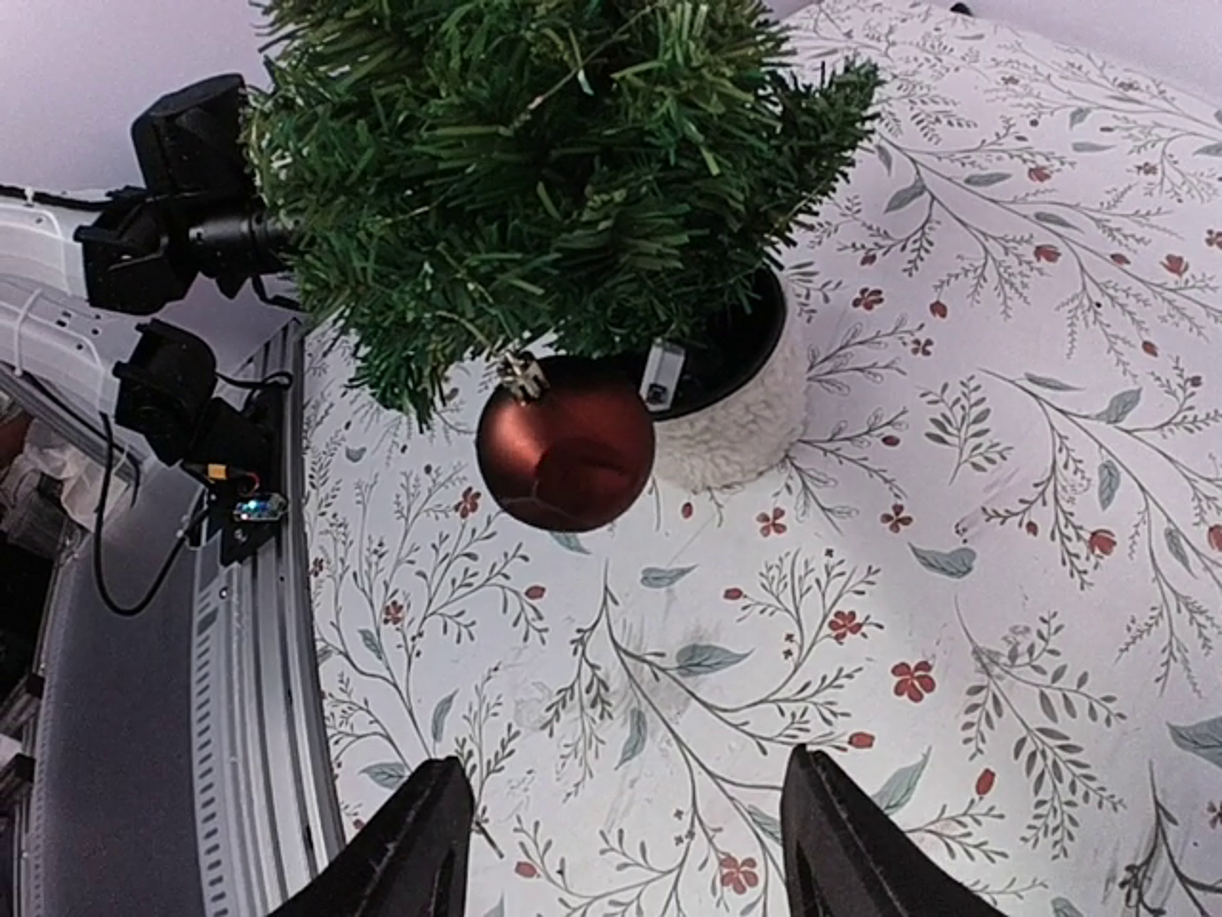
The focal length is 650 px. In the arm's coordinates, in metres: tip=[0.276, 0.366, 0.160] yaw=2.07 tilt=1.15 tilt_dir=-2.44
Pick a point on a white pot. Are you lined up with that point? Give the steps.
White pot: pixel (722, 444)
Where the gripper would land, going straight down: (799, 831)
Error right in the picture: about -0.002 m
Error up in the picture: about 0.147 m
Picture right, in the arm's axes = (cos(yaw), sin(yaw)) = (cos(2.07), sin(2.07)) = (-0.479, 0.878)
Picture up, in the arm's axes = (-sin(yaw), cos(yaw)) = (-0.878, -0.479)
Move = error right * picture right + error up * picture up = -0.002 * (-0.479, 0.878) + 0.147 * (-0.878, -0.479) = (-0.128, -0.072) m
Target = tip + move = (0.276, 0.366) + (-0.128, -0.072) = (0.148, 0.294) m
Distance to move = sqrt((-0.128)^2 + (-0.072)^2) = 0.147 m
Lined up (within 0.02 m)? 0.147 >= 0.02, so no
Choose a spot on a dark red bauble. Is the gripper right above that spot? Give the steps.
Dark red bauble: pixel (566, 457)
Where the gripper would land, going straight down: (799, 831)
Error right in the picture: about -0.021 m
Error up in the picture: about 0.083 m
Picture right, in the arm's axes = (cos(yaw), sin(yaw)) = (cos(2.07), sin(2.07)) = (-0.479, 0.878)
Picture up, in the arm's axes = (-sin(yaw), cos(yaw)) = (-0.878, -0.479)
Move = error right * picture right + error up * picture up = -0.021 * (-0.479, 0.878) + 0.083 * (-0.878, -0.479) = (-0.063, -0.058) m
Target = tip + move = (0.276, 0.366) + (-0.063, -0.058) = (0.213, 0.308) m
Distance to move = sqrt((-0.063)^2 + (-0.058)^2) = 0.086 m
Lined up (within 0.02 m)? 0.086 >= 0.02, so no
